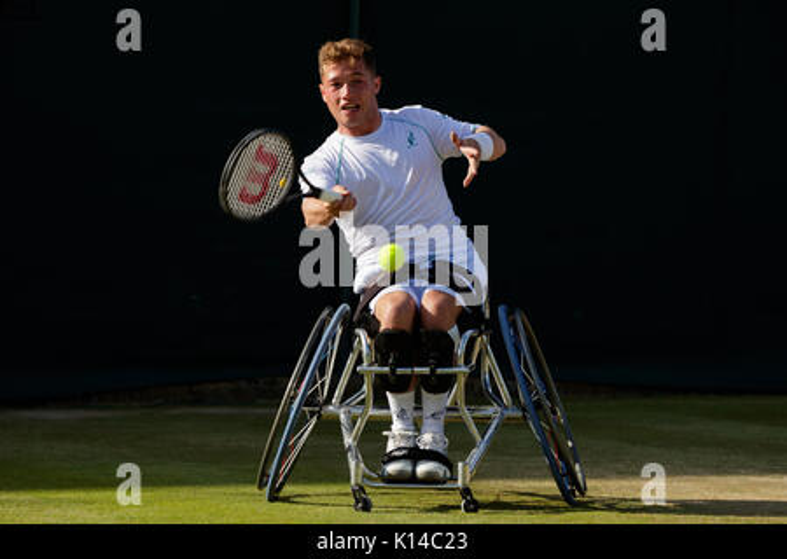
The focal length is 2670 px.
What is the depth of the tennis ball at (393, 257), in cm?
702.3
